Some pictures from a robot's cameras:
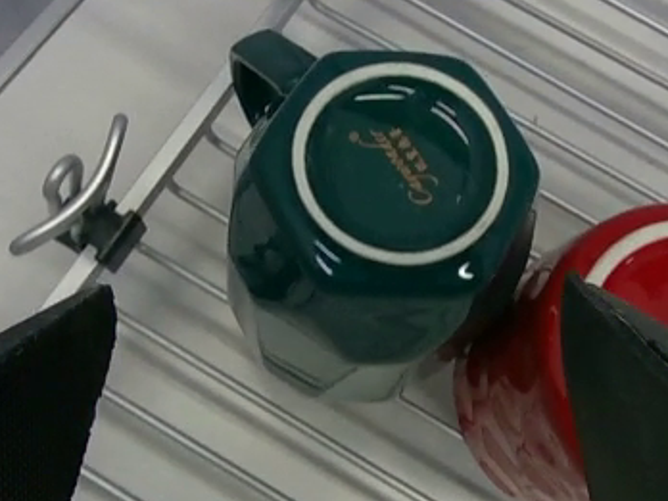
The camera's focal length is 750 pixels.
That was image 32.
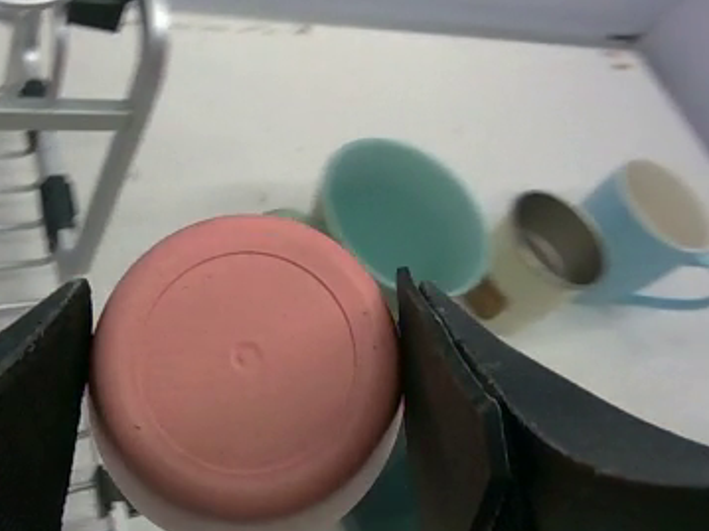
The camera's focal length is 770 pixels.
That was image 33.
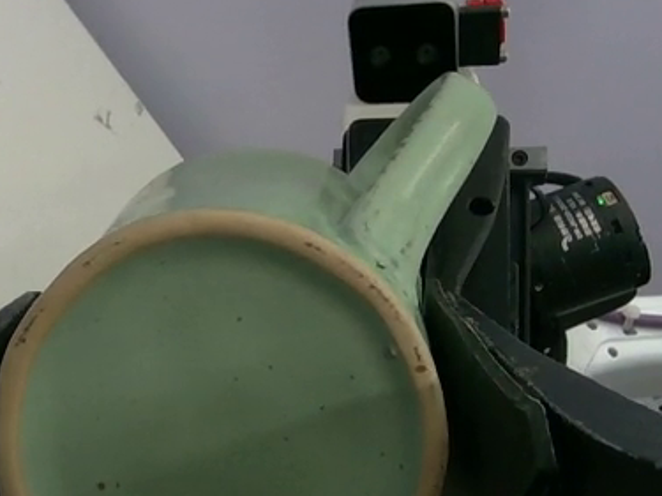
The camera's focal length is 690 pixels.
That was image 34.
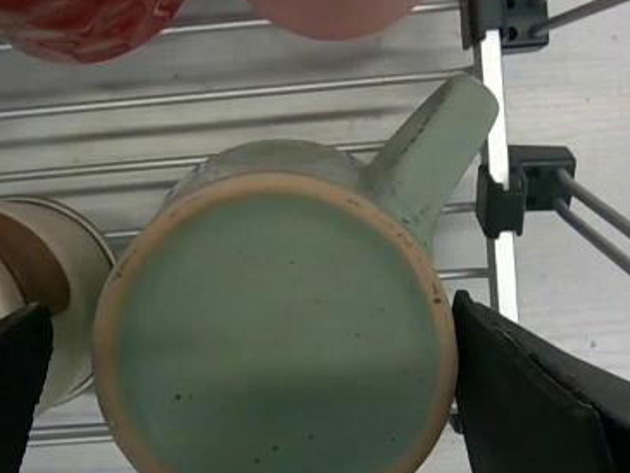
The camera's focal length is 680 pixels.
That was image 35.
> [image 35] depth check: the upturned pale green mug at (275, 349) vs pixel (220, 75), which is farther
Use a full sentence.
Of the upturned pale green mug at (275, 349) and pixel (220, 75), the one with the larger depth is pixel (220, 75).
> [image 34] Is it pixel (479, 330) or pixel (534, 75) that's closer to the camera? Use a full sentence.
Measured from the camera, the closer of pixel (479, 330) and pixel (534, 75) is pixel (479, 330).
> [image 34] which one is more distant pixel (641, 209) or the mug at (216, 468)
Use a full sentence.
Between pixel (641, 209) and the mug at (216, 468), the greater distance from the camera belongs to pixel (641, 209).
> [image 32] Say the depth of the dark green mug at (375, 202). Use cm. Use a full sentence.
The range from the camera to the dark green mug at (375, 202) is 15.5 cm.
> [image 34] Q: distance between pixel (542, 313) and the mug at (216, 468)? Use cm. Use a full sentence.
Pixel (542, 313) and the mug at (216, 468) sit about 24.6 cm from each other.
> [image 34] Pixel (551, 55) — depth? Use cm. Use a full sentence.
The estimated depth of pixel (551, 55) from the camera is 74.7 cm.
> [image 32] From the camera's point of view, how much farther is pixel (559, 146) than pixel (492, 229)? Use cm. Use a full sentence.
Measured from the camera, pixel (559, 146) sits behind pixel (492, 229) by 18.0 cm.
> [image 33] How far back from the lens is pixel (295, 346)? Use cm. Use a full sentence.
Seen from the camera, pixel (295, 346) lies at a depth of 13.6 cm.
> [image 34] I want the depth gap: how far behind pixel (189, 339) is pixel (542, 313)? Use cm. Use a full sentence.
Relative to the camera, pixel (542, 313) is deeper than pixel (189, 339) by 22.0 cm.
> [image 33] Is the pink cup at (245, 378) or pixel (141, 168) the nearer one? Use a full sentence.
Checking the pink cup at (245, 378) against pixel (141, 168), the one with less depth is the pink cup at (245, 378).
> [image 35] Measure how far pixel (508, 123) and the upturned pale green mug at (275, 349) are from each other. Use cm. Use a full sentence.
Measured in 3D, the distance from pixel (508, 123) to the upturned pale green mug at (275, 349) is 19.1 cm.
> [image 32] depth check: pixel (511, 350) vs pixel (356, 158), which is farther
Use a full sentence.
Looking at pixel (511, 350) and pixel (356, 158), the one further back is pixel (511, 350).
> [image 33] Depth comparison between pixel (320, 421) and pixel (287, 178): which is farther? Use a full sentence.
Depth comparison of pixel (320, 421) and pixel (287, 178): the farther is pixel (287, 178).
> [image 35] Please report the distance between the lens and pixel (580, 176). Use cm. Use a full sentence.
Pixel (580, 176) is at a depth of 28.5 cm.
